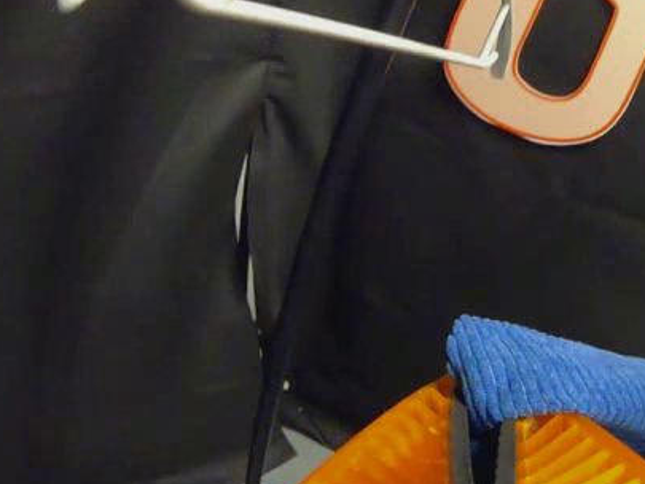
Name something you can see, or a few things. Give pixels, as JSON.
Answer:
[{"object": "black upright pole", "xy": [327, 188]}]

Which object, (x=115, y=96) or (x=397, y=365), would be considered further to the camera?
(x=397, y=365)

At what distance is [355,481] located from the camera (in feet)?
0.325

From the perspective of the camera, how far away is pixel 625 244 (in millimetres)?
692

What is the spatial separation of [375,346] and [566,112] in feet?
2.107

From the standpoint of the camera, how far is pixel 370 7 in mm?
671

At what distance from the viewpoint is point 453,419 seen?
0.119 meters

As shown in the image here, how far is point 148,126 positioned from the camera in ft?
2.033

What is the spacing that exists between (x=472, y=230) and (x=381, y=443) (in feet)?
2.391

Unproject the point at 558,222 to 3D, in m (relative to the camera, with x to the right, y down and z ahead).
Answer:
(0.360, -0.026, 0.725)

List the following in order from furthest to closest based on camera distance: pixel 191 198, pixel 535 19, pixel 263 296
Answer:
1. pixel 263 296
2. pixel 191 198
3. pixel 535 19

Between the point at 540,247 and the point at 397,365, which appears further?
the point at 397,365

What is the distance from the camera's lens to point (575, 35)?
22.09 inches

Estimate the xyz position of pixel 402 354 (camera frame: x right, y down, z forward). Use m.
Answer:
(0.145, 0.258, 0.997)

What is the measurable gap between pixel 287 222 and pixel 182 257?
0.672 feet

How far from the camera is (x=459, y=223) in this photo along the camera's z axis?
2.641 ft

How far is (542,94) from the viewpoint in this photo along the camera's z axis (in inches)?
24.51

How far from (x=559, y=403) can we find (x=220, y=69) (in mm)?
675
